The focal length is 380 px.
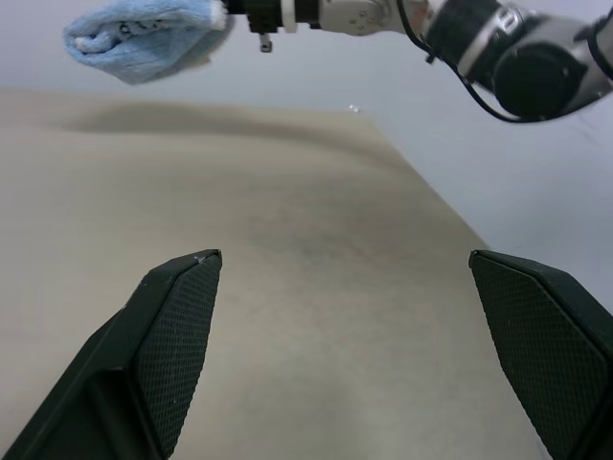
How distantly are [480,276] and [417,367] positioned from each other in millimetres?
102

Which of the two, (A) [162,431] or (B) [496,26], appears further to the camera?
(B) [496,26]

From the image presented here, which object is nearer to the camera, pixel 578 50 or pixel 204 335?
pixel 204 335

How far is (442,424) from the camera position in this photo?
0.15 metres

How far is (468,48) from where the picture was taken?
0.29 meters

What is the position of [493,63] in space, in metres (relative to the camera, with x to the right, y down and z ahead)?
(0.142, -0.128, 0.284)

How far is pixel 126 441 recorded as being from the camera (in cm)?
6.1

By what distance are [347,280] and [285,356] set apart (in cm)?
7.3

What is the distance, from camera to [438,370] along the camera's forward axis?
182 mm

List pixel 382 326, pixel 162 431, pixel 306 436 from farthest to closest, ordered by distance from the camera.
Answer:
1. pixel 382 326
2. pixel 306 436
3. pixel 162 431

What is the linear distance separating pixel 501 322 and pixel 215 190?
10.41 inches

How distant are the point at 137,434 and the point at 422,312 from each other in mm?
184

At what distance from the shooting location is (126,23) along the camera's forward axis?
13.02 inches

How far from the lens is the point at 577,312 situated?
0.07m

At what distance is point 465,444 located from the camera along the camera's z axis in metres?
0.15

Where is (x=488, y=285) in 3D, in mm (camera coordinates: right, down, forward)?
(46, 14, 95)

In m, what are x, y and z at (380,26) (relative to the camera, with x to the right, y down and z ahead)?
(0.066, -0.183, 0.334)

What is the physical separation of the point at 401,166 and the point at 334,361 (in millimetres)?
285

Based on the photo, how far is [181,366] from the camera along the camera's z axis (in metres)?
0.07

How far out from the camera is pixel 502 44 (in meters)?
0.28

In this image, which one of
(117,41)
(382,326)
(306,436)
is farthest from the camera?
(117,41)

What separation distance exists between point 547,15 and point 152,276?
0.33 m

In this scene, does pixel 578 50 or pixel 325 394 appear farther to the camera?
pixel 578 50
